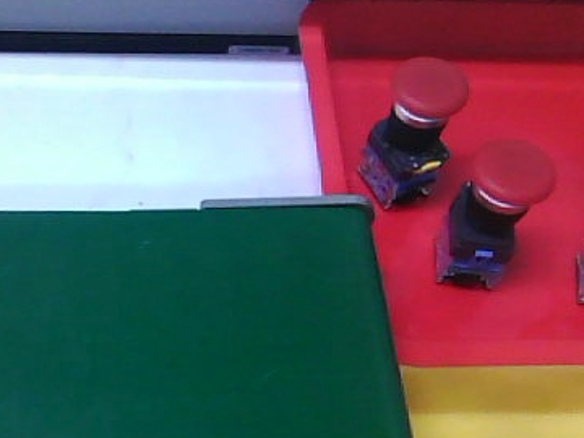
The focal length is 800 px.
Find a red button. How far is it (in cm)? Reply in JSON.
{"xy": [429, 86], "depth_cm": 39.2}
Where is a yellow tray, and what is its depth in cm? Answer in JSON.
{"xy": [490, 424], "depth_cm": 38.7}
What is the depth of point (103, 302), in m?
0.336
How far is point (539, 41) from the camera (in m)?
0.495
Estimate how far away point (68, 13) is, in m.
0.491
